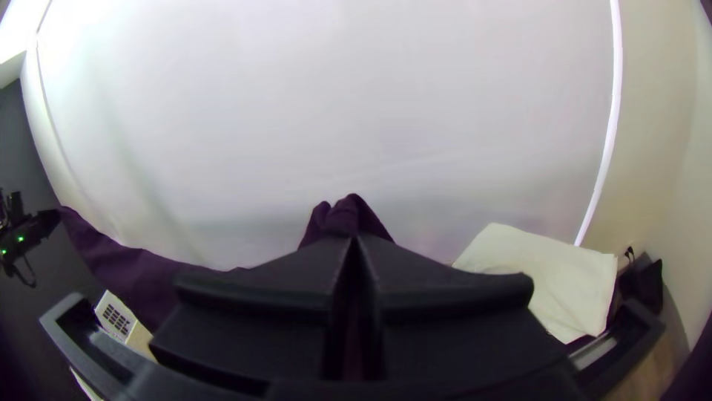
**Who's farther from the camera here, the cream cloth at (541, 275) or point (430, 235)?**
point (430, 235)

**What is the distance between the camera and point (443, 83)?**
430 mm

**Find the distance between point (175, 255) and the camera.**
769 mm

**Point (279, 245) — depth?**
668 mm

**For this image, determine the depth of point (304, 61).**
425 mm

**Find how much deeper point (225, 262) is than point (373, 242) in this image.**
665 mm

